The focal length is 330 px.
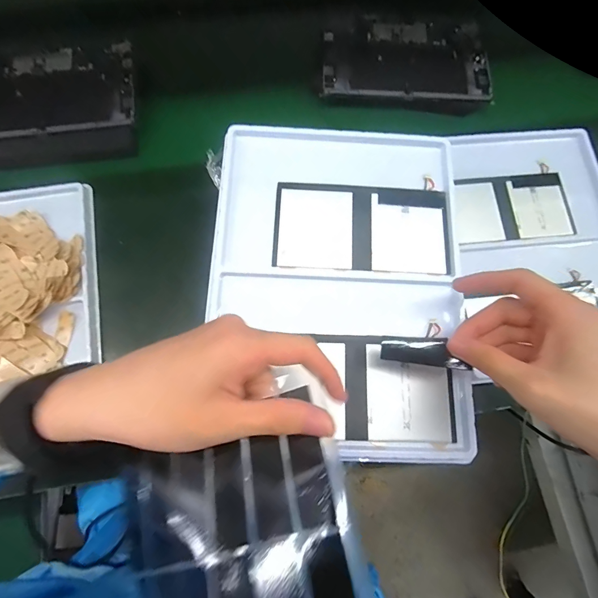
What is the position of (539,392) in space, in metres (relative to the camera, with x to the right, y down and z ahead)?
(0.144, 0.056, 0.198)

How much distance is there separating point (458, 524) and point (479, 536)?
0.057 metres

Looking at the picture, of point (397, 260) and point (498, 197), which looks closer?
point (397, 260)

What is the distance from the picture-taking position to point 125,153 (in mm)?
471

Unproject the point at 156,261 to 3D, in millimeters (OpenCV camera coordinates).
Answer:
(-181, -48, 421)

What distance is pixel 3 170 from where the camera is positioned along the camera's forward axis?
0.467 m

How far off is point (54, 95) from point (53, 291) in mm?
299

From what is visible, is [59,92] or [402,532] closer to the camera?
[59,92]

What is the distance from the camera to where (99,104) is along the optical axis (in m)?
0.474

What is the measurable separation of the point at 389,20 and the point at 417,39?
0.062 metres

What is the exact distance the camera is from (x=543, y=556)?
0.946 metres

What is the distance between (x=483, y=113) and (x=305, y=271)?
42.4cm

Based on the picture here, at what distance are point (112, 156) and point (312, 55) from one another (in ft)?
1.116

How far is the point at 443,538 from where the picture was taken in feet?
3.326

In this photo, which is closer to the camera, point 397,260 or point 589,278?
point 397,260

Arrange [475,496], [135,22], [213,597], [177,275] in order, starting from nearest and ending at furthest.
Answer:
[213,597] → [177,275] → [135,22] → [475,496]

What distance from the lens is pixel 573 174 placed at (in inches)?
17.99

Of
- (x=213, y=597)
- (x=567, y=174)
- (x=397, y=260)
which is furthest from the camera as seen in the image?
(x=567, y=174)

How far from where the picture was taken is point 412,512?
103.2cm

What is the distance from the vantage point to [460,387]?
0.985 ft

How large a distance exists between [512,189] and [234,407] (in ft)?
1.540

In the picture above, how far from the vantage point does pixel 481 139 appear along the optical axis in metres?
0.455

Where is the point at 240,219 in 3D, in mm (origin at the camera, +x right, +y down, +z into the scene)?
(-58, -79, 330)
